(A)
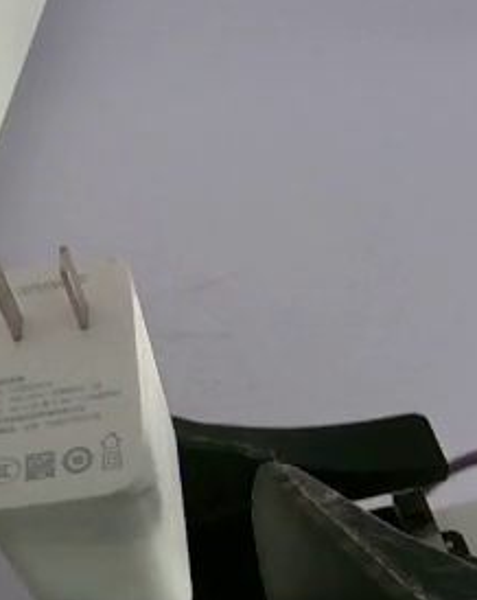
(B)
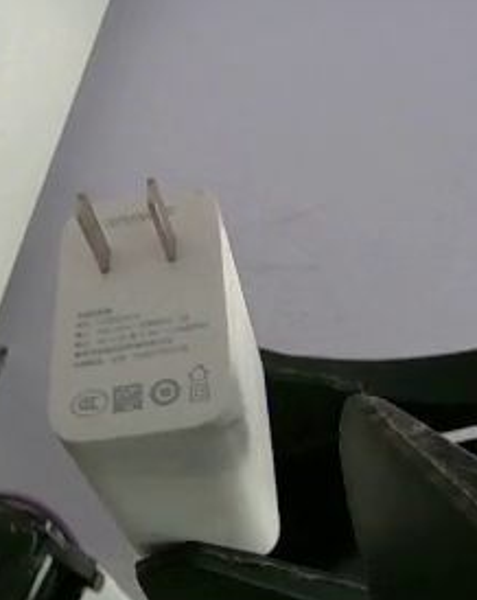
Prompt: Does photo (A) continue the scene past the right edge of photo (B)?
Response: Yes.

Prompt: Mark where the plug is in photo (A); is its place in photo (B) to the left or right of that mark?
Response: Right.

